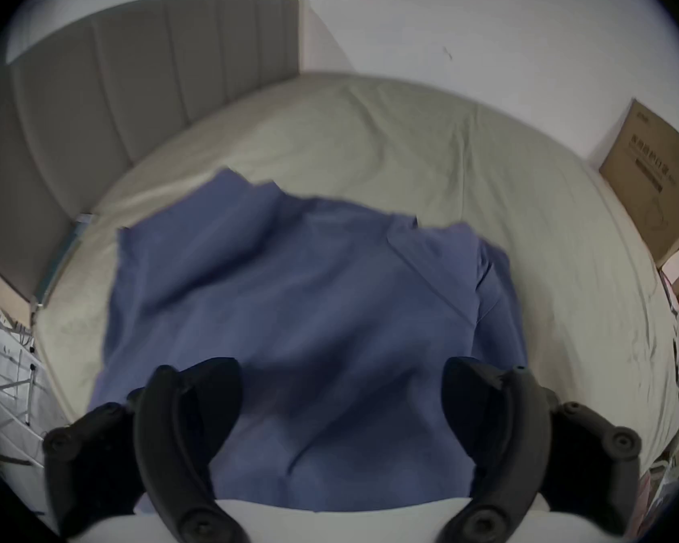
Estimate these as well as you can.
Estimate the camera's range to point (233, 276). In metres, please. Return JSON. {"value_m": 0.158}
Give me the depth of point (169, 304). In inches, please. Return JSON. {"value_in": 5.5}
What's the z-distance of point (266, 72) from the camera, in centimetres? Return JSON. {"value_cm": 51.0}
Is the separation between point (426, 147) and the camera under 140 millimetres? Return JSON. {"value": false}
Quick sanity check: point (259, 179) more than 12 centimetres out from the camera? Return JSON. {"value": true}
